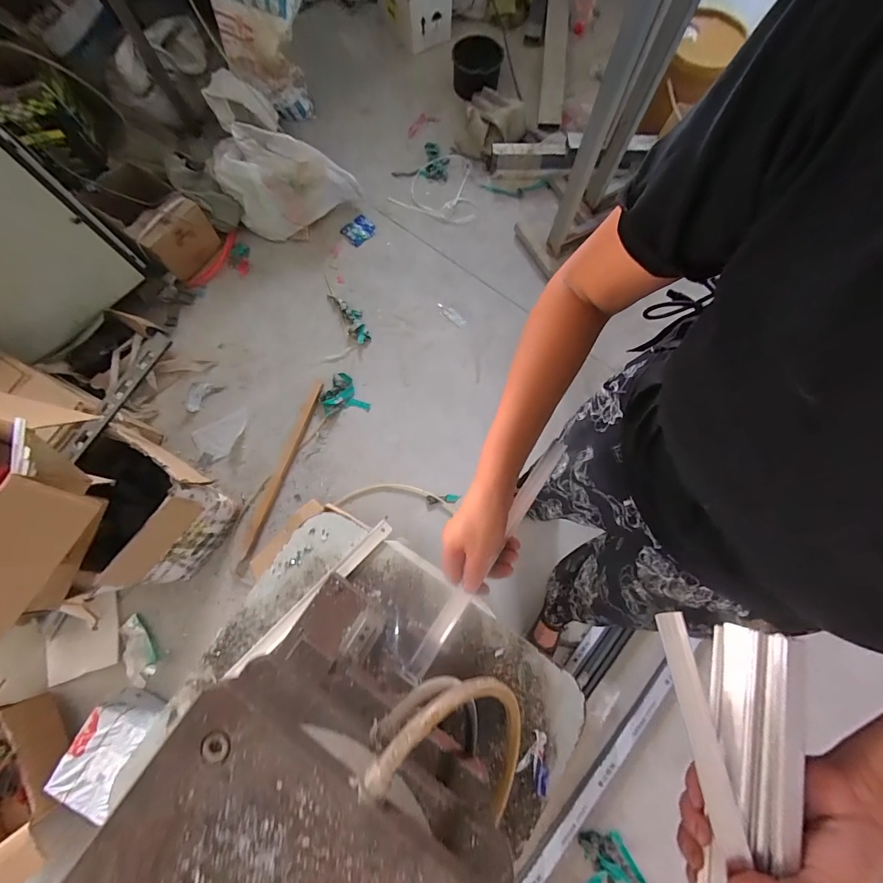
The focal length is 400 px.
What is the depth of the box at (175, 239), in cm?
149.2
